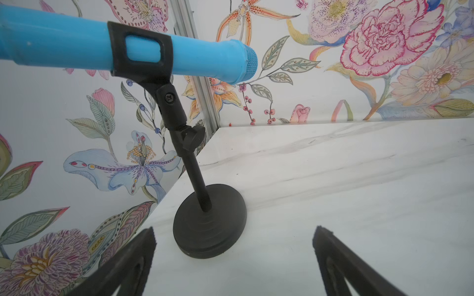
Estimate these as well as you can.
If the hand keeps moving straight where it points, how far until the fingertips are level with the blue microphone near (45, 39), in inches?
2.4 in
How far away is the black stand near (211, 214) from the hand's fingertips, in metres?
0.159 m
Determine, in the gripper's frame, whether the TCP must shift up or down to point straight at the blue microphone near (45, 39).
up
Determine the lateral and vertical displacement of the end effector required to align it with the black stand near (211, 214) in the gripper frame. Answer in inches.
1.3 in left and 4.2 in down
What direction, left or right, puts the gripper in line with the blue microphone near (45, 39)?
left
